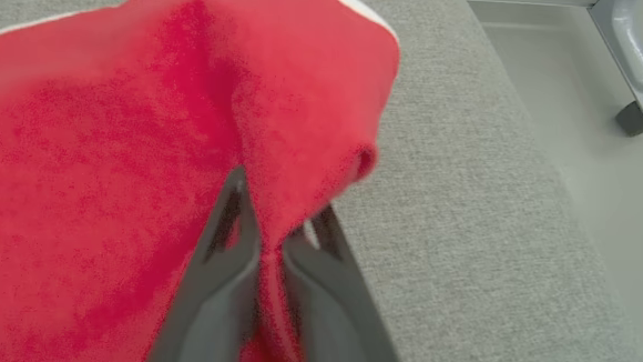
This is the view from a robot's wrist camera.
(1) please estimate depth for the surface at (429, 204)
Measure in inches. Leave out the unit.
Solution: 8.6
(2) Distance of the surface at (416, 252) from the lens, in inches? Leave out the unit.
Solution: 8.2
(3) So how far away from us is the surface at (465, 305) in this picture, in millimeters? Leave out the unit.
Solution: 203
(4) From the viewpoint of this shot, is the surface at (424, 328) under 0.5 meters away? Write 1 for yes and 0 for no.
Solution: 1
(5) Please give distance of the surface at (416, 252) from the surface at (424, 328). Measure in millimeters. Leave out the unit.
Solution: 27
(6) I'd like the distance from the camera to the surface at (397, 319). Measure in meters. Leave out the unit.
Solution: 0.197
